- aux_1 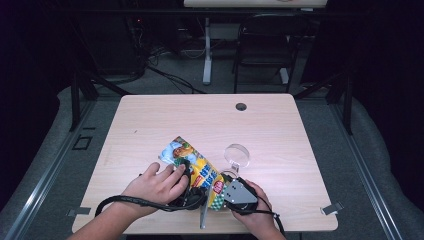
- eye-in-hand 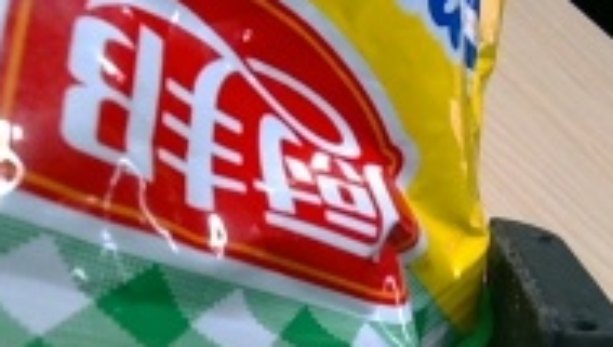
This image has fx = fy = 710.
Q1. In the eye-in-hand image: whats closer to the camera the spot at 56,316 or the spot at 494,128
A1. spot at 56,316

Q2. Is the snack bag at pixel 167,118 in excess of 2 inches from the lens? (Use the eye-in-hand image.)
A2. Yes

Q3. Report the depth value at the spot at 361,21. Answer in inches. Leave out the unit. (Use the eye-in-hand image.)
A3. 3.5

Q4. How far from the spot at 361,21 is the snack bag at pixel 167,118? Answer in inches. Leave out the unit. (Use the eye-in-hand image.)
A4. 1.2

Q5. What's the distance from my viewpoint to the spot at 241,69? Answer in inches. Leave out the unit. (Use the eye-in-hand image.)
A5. 3.1

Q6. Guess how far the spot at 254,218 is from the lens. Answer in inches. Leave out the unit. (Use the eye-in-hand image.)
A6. 3.0

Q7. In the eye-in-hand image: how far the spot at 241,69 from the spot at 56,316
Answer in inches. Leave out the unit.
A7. 1.3

